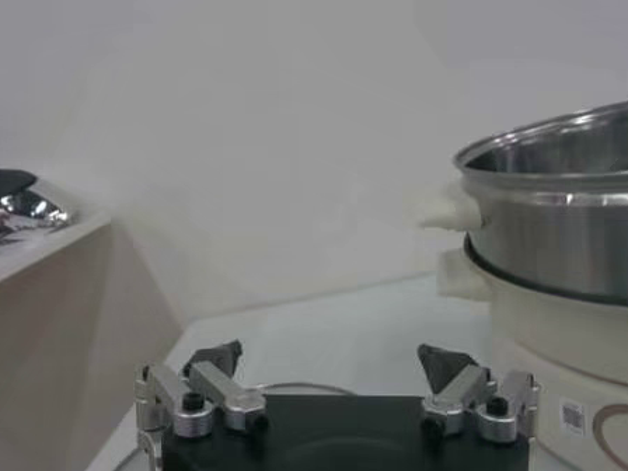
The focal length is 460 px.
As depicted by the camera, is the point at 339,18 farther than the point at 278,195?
No

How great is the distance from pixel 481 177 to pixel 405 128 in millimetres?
392

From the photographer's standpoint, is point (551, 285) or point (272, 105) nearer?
point (551, 285)

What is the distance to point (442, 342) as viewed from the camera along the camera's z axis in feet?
1.76

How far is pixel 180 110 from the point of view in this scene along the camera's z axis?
686 mm

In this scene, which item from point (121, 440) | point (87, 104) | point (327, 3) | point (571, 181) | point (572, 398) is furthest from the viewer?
point (87, 104)

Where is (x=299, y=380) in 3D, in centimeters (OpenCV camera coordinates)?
(-1.7, 16.9, 53.7)

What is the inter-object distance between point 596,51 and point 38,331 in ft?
3.21

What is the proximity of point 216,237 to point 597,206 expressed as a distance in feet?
1.92

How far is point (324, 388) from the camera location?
510 millimetres

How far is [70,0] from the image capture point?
0.66 m

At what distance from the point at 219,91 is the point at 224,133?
0.06 m

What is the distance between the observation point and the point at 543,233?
26.6cm

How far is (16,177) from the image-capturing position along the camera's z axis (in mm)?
656

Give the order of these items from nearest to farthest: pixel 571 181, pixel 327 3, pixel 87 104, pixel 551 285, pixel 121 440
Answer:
pixel 571 181 → pixel 551 285 → pixel 121 440 → pixel 327 3 → pixel 87 104

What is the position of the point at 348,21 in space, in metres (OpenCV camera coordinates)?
(0.047, -0.295, 0.638)

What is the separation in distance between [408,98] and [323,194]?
185mm

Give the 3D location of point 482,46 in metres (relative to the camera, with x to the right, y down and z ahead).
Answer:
(0.232, -0.258, 0.631)

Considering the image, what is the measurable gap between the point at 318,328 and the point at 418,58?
40.2cm

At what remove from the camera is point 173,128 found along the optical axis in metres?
0.69

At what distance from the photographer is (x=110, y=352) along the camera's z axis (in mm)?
811

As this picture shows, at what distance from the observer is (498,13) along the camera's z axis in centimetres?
61.8

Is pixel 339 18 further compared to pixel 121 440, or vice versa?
pixel 339 18
